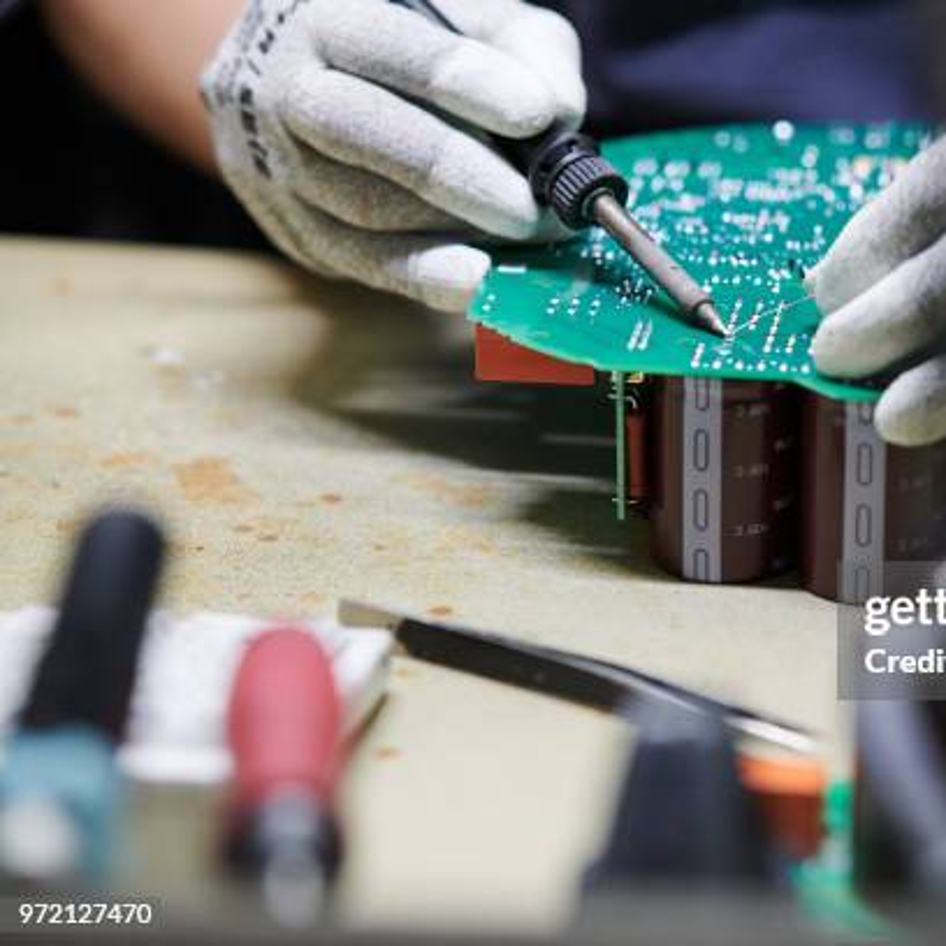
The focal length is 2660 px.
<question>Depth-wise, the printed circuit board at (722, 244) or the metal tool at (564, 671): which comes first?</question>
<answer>The metal tool.</answer>
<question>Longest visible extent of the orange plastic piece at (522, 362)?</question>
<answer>3.3cm.</answer>
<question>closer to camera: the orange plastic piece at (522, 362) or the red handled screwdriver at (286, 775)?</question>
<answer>The red handled screwdriver.</answer>
